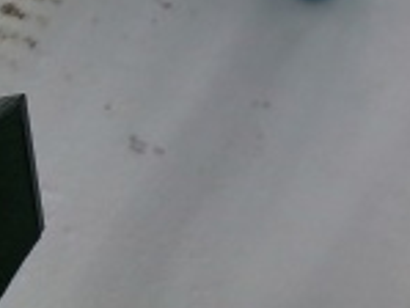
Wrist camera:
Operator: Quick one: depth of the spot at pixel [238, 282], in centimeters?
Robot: Approximately 27 cm.
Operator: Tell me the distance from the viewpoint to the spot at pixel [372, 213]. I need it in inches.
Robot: Its depth is about 11 in.
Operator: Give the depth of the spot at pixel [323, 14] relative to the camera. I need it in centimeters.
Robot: About 27 cm from the camera.
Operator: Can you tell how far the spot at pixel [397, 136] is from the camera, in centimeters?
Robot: Roughly 28 cm.
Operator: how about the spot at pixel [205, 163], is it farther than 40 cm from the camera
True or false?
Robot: false
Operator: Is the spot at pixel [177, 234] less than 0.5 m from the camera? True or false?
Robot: true
